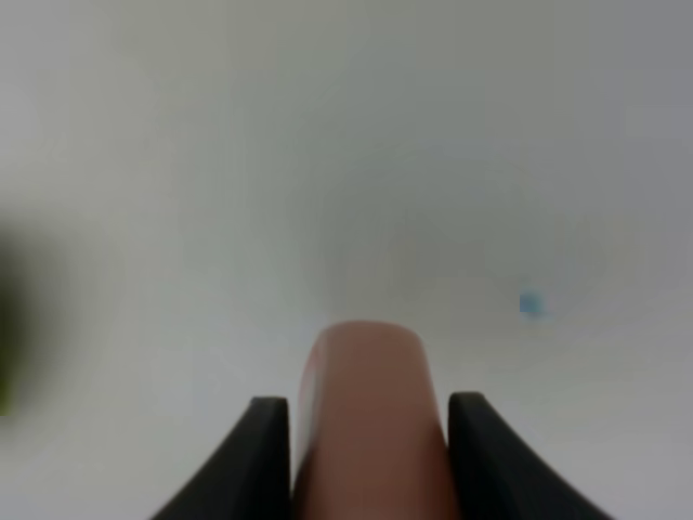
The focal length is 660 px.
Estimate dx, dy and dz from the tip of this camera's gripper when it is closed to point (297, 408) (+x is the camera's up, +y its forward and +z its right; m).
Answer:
(-0.020, 0.106, -0.020)

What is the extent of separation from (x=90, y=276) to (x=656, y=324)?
0.186 metres

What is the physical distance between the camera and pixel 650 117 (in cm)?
20.2

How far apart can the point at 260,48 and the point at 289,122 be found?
0.023 meters

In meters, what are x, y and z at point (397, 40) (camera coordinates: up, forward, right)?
(0.065, 0.195, 0.014)

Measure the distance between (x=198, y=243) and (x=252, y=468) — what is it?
0.128 meters

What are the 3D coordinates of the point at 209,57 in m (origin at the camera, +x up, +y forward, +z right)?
(0.060, 0.196, -0.041)

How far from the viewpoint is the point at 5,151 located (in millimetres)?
204

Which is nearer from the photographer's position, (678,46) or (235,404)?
(678,46)

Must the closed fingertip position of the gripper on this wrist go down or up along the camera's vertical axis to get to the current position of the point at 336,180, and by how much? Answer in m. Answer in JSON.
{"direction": "up", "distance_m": 0.055}

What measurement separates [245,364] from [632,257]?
13.2 cm

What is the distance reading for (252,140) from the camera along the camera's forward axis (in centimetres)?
20.3

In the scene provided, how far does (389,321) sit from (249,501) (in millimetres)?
131

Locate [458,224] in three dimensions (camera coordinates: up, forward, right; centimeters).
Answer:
(1.2, 21.1, 3.5)

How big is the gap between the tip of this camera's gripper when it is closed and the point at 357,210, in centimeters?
10.0

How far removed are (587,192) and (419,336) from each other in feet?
0.231

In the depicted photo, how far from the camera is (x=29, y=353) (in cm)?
22.3

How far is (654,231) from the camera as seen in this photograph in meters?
0.211

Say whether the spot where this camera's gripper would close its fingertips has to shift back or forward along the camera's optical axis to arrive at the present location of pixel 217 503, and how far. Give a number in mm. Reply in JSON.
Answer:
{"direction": "back", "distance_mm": 36}

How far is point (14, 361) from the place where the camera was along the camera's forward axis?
0.730ft

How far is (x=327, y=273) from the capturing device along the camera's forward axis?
215 millimetres

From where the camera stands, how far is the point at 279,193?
0.208 m

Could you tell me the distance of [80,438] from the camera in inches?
9.13
